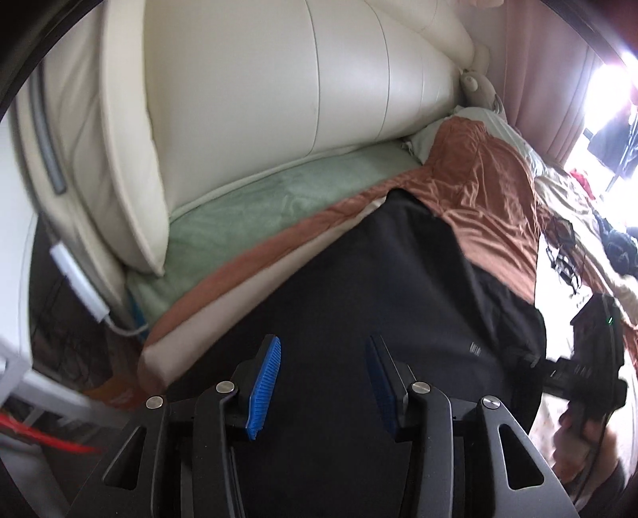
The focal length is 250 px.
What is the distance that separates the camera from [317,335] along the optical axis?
13.8 cm

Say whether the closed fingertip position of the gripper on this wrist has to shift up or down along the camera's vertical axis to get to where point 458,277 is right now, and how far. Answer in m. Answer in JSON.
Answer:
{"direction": "up", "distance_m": 0.035}

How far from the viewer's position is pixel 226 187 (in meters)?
0.314

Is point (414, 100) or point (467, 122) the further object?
point (467, 122)

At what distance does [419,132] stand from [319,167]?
43.9 cm

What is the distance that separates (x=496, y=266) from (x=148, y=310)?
0.533 meters

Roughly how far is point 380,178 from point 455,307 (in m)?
0.366

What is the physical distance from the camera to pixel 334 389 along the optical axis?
0.121 meters

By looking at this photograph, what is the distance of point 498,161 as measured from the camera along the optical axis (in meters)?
0.512

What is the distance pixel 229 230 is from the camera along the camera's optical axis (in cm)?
29.7

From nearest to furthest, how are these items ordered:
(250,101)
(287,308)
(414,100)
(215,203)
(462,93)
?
(287,308), (250,101), (215,203), (414,100), (462,93)

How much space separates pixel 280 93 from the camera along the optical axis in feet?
0.783

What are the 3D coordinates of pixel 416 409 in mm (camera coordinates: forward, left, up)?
(66, -32, -43)

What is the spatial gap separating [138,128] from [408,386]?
0.270 m

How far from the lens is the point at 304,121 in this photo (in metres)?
0.300

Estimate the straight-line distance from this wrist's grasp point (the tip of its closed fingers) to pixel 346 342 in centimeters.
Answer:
1.9

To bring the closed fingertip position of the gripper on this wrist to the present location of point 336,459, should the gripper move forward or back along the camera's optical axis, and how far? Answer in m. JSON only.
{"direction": "back", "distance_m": 0.032}

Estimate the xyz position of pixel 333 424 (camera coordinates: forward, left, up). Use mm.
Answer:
(109, -7, -75)

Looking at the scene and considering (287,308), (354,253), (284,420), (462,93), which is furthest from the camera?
(462,93)

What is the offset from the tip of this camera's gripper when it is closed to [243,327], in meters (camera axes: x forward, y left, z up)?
(0.018, 0.048, 0.003)

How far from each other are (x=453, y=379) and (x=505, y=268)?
0.365 metres

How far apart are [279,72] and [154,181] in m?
0.194

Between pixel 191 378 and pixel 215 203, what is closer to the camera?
pixel 191 378

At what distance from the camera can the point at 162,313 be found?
212 mm

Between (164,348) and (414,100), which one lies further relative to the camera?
(414,100)

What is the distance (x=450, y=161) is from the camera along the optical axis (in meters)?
0.523

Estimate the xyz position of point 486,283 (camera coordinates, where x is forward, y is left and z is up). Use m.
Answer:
(0.205, -0.168, -0.005)
